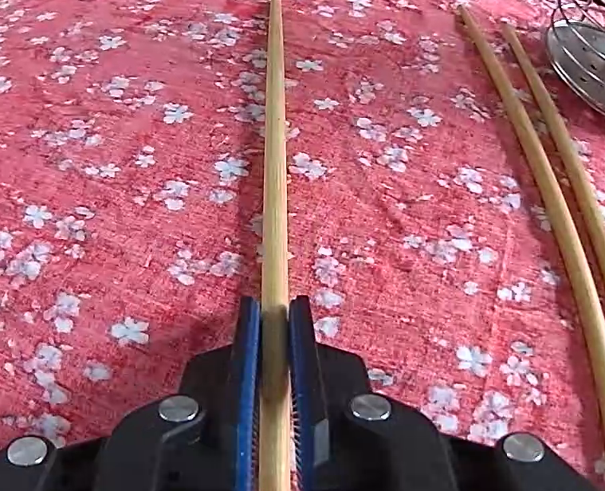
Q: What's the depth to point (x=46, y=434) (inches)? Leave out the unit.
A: 4.2
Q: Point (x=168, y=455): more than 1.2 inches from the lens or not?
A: Yes.
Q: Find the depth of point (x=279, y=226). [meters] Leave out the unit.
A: 0.143
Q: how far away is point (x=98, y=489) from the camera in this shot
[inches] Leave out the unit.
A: 2.4
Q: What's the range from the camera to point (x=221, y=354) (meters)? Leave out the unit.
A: 0.100
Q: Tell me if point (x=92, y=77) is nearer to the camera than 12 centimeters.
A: No.
